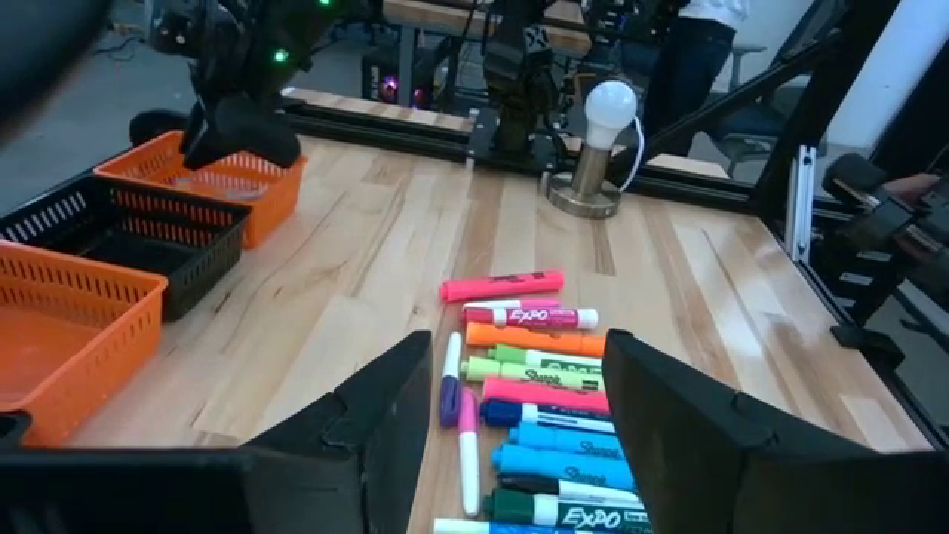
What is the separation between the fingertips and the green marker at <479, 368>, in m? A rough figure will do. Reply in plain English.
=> The gap from the gripper tips to the green marker at <479, 368> is around 0.25 m.
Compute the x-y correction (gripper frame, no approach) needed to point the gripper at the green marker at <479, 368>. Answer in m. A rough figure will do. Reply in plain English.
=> The in-plane displacement from the gripper axis to the green marker at <479, 368> amounts to 0.01 m to the left and 0.13 m down.
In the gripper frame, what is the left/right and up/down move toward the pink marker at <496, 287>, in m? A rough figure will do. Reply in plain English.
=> To center the pink marker at <496, 287> on the tool axis, the gripper moves 0.01 m to the right and 0.11 m down.
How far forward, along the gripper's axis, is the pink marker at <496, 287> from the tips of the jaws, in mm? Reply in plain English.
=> For the fingertips to be even with the pink marker at <496, 287>, the arm must advance 309 mm.
